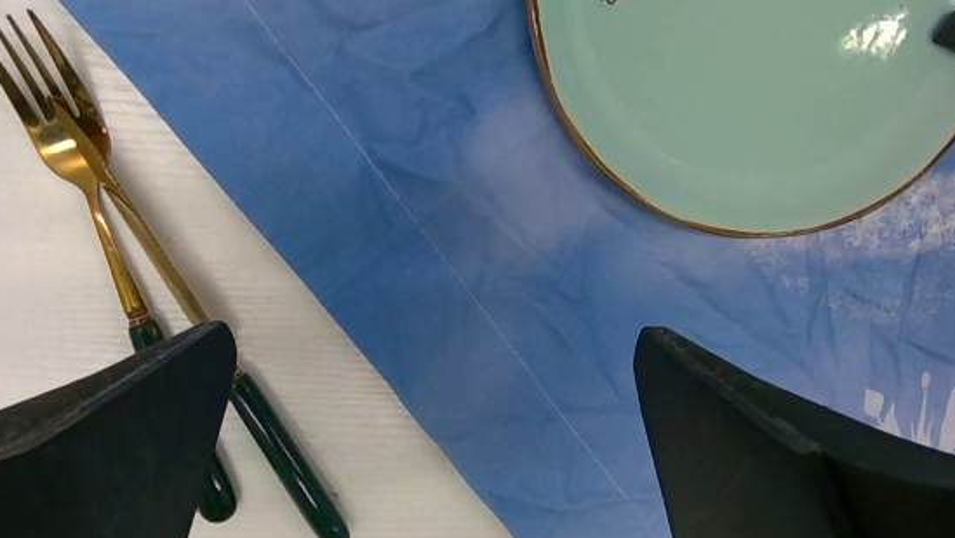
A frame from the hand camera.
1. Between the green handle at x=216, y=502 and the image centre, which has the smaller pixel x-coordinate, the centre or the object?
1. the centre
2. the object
2.
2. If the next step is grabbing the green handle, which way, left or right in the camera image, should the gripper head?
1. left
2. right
1.
